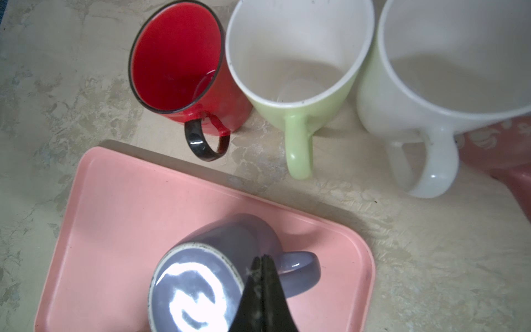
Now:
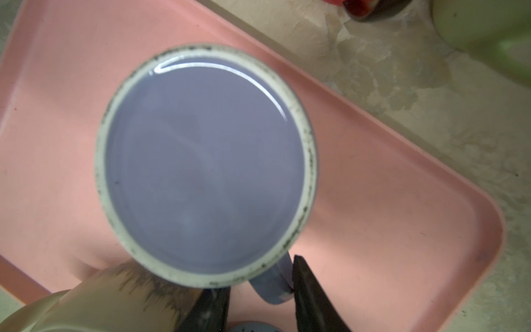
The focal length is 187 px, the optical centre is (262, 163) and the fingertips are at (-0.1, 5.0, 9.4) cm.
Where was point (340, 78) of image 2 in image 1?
[238, 173]
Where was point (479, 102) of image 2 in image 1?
[328, 160]
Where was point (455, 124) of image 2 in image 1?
[318, 180]
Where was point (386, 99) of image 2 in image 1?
[269, 177]
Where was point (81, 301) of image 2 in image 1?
out of view
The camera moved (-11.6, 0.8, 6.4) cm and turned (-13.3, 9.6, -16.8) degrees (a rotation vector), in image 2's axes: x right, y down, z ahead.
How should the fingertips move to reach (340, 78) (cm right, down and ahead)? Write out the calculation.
In image 1: (238, 173)
Lens distortion: small
Without the rotation = (238, 173) rotated by (13.3, -9.6, 16.8) degrees = (209, 117)
Disparity in x = 209 - 340 = -131 px
Pixels from centre = 209 - 262 = -53 px
Depth = (focal length × move right - pixels from centre × move ahead) / disparity = (187 × (-11.6) - (-53) × 6.4) / (-131) = (-2169.2 - (-339.2)) / (-131) = -1830 / (-131) = 14.0 cm
Right of the camera ≈ 5.9 cm
Down from the camera ≈ -6.0 cm
Offset = (right, down, depth) - fingertips = (5.9, -6.0, 14.0) - (-0.1, 5.0, 9.4) = (6.0, -11.0, 4.6) cm
If I closed now, would that point be between the fingertips? no
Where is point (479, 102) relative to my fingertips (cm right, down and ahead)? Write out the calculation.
In image 1: (328, 160)
Lens distortion: small
Without the rotation = (328, 160) rotated by (13.3, -9.6, 16.8) degrees = (300, 132)
Disparity in x = 300 - 479 = -179 px
Pixels from centre = 300 - 262 = 38 px
Depth = (focal length × move right - pixels from centre × move ahead) / disparity = (187 × (-11.6) - 38 × 6.4) / (-179) = (-2169.2 - 243.2) / (-179) = -2412.4 / (-179) = 13.5 cm
Right of the camera ≈ 15.8 cm
Down from the camera ≈ -4.1 cm
Offset = (right, down, depth) - fingertips = (15.8, -4.1, 13.5) - (-0.1, 5.0, 9.4) = (15.9, -9.1, 4.1) cm
If I closed now, would that point be between the fingertips? no
